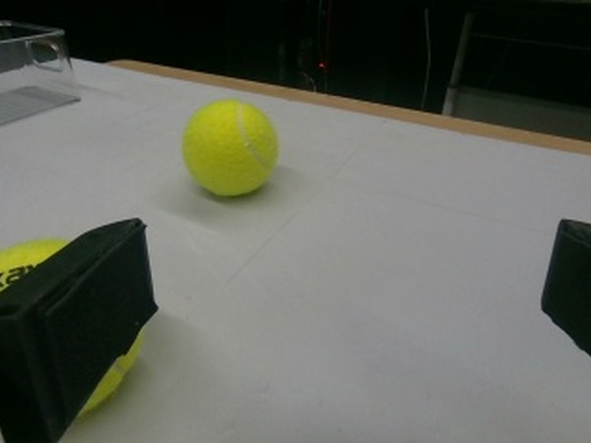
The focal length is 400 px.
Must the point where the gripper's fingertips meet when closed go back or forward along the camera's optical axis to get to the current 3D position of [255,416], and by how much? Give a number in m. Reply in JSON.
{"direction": "forward", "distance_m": 0.046}

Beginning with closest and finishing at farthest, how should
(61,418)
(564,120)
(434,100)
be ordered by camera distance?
1. (61,418)
2. (564,120)
3. (434,100)

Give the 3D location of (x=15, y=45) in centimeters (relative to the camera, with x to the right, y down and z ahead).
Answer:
(-25.9, -16.3, 38.0)

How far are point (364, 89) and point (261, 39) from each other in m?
0.502

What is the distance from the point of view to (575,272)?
7.7cm

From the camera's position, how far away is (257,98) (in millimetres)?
469

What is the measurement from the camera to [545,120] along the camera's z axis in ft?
4.426

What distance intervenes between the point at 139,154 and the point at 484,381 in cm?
30.7

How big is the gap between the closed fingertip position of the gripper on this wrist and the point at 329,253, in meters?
0.128

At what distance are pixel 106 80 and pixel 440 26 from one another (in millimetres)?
1297

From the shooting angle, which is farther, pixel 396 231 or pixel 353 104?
pixel 353 104

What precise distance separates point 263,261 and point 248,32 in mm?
1393

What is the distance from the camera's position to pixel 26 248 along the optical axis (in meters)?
0.140

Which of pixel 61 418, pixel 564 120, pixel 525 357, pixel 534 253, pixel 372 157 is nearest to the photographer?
pixel 61 418

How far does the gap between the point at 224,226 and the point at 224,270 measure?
43 millimetres

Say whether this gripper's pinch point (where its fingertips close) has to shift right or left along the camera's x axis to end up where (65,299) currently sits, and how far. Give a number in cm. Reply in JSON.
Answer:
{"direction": "left", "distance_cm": 5.0}

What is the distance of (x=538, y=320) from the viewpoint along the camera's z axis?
0.646 ft

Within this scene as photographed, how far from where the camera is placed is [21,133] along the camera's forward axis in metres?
0.381

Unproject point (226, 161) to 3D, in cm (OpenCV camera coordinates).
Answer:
(-4.3, -3.8, 25.4)

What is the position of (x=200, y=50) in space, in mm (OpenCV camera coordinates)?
(-315, -569, 1347)

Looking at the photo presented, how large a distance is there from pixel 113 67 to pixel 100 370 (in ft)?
1.987

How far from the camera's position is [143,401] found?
0.537 ft

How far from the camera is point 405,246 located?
9.67 inches

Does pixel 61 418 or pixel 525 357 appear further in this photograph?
pixel 525 357

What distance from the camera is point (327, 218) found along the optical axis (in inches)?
10.59

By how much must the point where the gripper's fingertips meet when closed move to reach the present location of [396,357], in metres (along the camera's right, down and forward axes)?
(0.032, 0.053, 0.068)

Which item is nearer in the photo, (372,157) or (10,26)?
(372,157)
